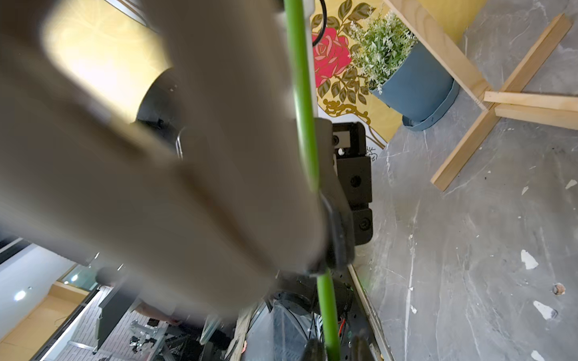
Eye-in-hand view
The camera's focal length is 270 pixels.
the spot at pixel 478,100 distance from the spot at pixel 492,167 (cm) = 9
which nearer the spot at pixel 478,100 or the spot at pixel 412,197 = spot at pixel 478,100
farther one between the spot at pixel 493,33 and the spot at pixel 492,167 = spot at pixel 493,33
the spot at pixel 523,164 range from camera (cm) = 29
